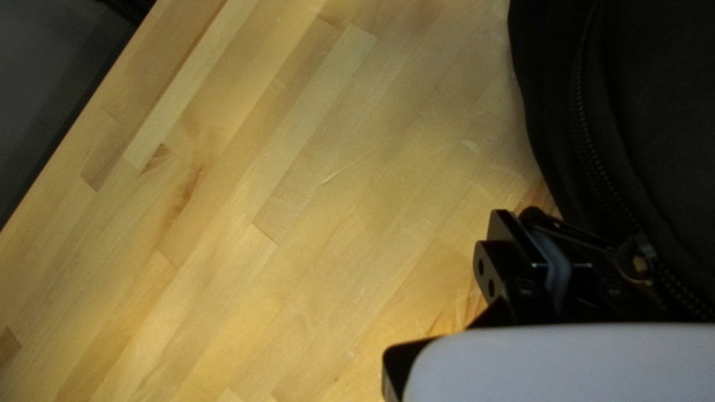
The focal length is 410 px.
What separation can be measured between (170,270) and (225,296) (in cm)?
5.4

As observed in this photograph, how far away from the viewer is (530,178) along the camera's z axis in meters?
0.24

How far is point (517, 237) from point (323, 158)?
17.4 cm

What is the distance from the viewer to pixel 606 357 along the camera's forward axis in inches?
2.92

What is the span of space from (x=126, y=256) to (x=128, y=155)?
8.5 centimetres

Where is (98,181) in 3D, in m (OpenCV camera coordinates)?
(-0.220, -0.016, 0.349)

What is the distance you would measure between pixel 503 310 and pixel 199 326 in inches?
9.48

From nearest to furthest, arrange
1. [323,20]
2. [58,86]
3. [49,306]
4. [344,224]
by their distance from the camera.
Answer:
1. [344,224]
2. [323,20]
3. [49,306]
4. [58,86]

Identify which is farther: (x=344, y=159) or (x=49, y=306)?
(x=49, y=306)

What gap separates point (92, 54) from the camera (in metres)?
0.50

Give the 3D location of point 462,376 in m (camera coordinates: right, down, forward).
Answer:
(0.019, 0.031, 0.072)

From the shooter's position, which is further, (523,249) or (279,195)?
(279,195)

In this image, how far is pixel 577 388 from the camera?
0.07 metres

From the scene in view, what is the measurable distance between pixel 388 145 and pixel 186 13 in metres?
0.23

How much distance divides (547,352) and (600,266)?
0.06m

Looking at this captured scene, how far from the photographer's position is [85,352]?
0.32 m

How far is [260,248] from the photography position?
28.6 cm

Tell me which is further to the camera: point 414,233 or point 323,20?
point 323,20

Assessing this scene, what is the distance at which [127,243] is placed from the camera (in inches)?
12.79

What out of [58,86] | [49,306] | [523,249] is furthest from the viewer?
[58,86]

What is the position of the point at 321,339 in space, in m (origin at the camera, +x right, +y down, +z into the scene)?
(-0.023, 0.088, 0.258)

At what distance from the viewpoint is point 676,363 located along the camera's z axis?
0.07 meters

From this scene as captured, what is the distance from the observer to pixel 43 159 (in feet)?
1.69
